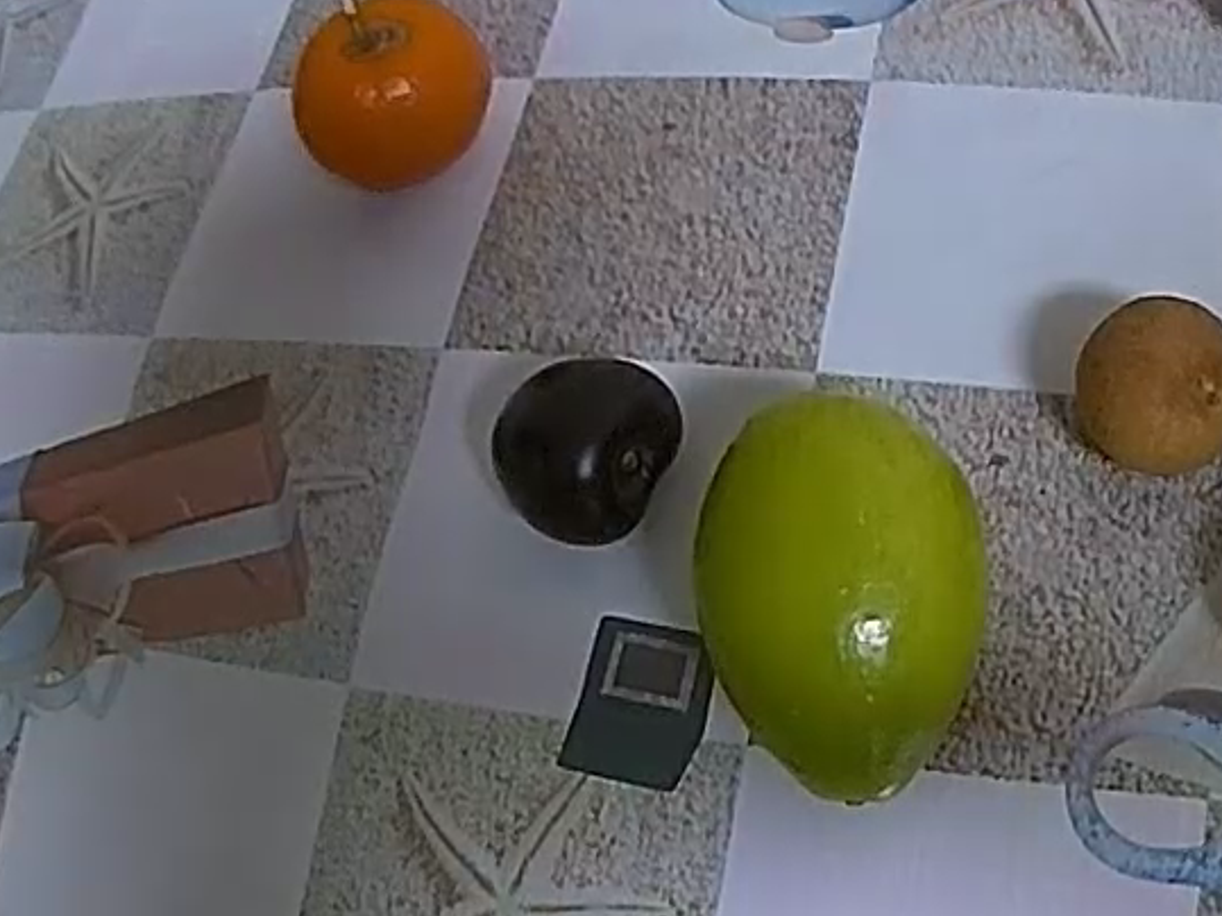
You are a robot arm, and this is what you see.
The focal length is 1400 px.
### After turning this image 90 degrees to the left, is the green fruit near <842, 543> in the bottom or top half? Answer in JSON.
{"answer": "top"}

### If your eyes travel up the frame, which of the green fruit near <842, 543> or the small brown fruit near <1155, 379> is the final one they meet? Answer in JSON.
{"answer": "the small brown fruit"}

### If the wrist camera were aimed at the green fruit near <842, 543>, which way should it pan to aim at the small brown fruit near <1155, 379>, left or right? Answer in JSON.
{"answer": "right"}

